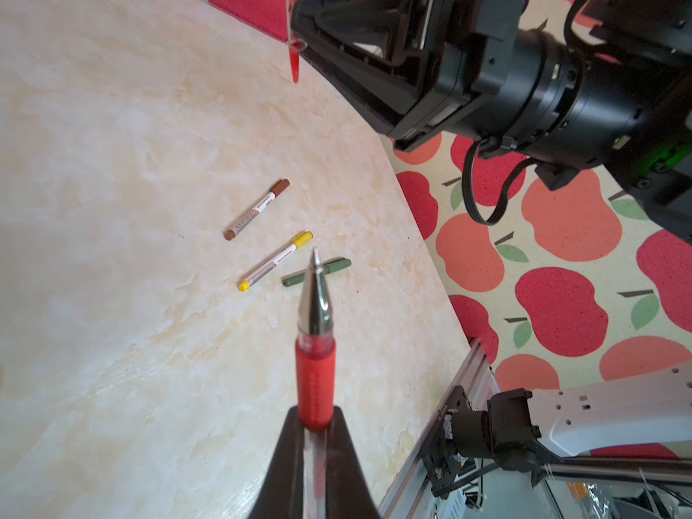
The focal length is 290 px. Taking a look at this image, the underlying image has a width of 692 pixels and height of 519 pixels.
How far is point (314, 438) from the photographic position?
8.3 cm

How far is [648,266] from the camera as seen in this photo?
0.606 metres

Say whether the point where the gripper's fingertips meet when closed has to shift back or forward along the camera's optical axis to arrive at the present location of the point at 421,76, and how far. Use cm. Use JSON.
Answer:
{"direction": "forward", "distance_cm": 5.5}

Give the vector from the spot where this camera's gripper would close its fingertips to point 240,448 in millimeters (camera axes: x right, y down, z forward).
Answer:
(-85, 111, 162)

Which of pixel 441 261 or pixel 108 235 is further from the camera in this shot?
pixel 441 261

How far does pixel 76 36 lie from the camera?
0.853ft

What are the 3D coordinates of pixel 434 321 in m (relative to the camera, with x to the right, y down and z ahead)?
(0.180, 0.122, 0.639)

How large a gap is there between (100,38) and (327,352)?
0.412m

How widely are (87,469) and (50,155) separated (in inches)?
8.98

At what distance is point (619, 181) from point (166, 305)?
34.2cm

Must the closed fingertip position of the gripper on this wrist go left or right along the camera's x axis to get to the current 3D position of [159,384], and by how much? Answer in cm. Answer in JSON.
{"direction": "left", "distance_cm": 14.1}

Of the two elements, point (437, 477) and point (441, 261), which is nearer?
point (437, 477)

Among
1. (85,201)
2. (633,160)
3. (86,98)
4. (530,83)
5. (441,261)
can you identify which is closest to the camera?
(530,83)

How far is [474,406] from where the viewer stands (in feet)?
2.075

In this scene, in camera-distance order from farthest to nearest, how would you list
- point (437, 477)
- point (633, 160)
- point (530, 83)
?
point (437, 477), point (633, 160), point (530, 83)

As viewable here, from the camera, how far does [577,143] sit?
0.185 m

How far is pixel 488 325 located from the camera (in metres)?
0.770

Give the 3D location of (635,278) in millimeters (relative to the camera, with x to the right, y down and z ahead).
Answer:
(539, 33, 619)

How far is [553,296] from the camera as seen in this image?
2.265 ft

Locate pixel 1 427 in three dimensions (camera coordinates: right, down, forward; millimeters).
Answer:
(-207, 95, 154)

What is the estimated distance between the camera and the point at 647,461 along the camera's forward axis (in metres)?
0.661

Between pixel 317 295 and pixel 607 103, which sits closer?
pixel 317 295

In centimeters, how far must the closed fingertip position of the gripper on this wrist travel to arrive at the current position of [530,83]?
18.8

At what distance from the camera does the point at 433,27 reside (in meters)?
0.150

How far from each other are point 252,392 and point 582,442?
1.303 feet

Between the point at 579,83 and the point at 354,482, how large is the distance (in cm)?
20.7

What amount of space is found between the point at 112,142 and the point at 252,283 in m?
0.188
